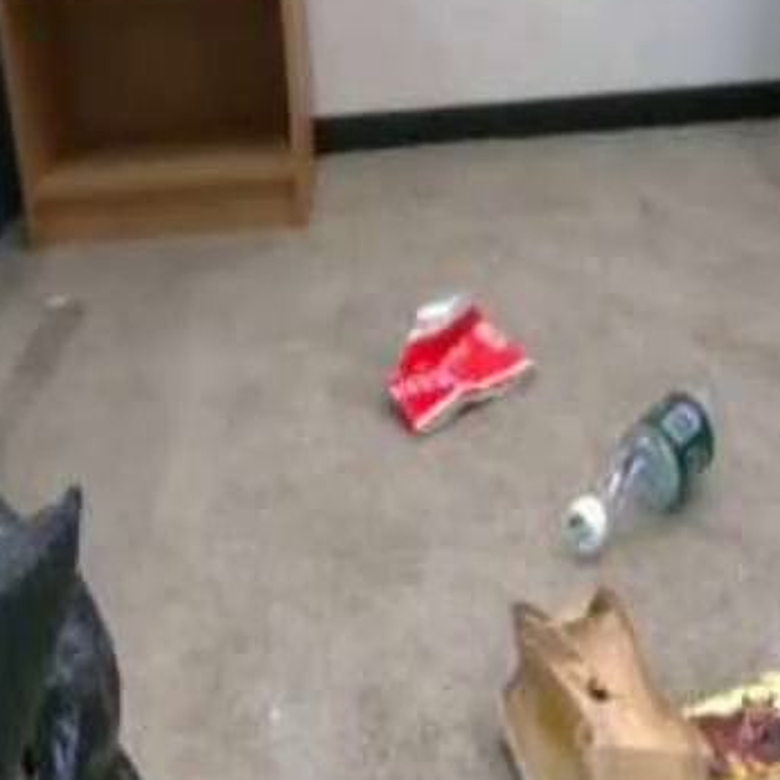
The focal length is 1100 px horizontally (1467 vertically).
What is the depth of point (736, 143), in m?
1.78
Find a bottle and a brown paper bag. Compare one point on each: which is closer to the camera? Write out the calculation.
Bottle: pixel (668, 447), depth ≈ 91.7 cm
Brown paper bag: pixel (609, 758), depth ≈ 62.9 cm
Depths: 62.9 < 91.7
Answer: brown paper bag
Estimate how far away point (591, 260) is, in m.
1.41
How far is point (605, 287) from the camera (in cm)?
134.5
